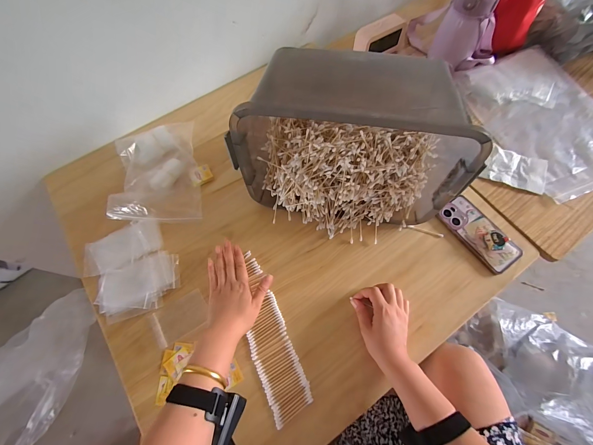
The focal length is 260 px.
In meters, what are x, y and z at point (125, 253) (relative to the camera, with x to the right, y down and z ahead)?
(-0.335, 0.061, 0.512)

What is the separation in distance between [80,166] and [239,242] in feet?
1.362

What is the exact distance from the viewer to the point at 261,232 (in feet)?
1.782

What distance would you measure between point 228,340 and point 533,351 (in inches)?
33.08

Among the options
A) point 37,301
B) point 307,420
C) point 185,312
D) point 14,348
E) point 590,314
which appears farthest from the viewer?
point 37,301

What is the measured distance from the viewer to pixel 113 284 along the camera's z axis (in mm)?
495

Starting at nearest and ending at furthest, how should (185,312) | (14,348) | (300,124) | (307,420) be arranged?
1. (307,420)
2. (185,312)
3. (300,124)
4. (14,348)

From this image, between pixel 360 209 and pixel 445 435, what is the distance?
1.174ft

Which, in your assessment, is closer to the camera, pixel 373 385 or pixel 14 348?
pixel 373 385

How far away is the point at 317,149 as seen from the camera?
0.472 meters

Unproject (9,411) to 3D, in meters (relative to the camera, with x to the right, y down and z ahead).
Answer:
(-0.863, 0.566, 0.782)

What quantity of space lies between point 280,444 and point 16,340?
0.932 meters

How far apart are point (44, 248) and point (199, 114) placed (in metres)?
0.908

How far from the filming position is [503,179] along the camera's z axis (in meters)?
0.573

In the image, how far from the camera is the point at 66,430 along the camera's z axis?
32.73 inches

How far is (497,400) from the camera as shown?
39.6cm

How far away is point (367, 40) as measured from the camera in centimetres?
66.8

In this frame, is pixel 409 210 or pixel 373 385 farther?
pixel 409 210

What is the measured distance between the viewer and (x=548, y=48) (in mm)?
708

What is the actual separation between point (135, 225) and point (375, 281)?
0.489 m

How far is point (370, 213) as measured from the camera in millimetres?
516

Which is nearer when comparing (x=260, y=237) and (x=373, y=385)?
(x=373, y=385)

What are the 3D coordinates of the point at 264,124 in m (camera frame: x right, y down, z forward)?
(-0.065, -0.197, 0.526)
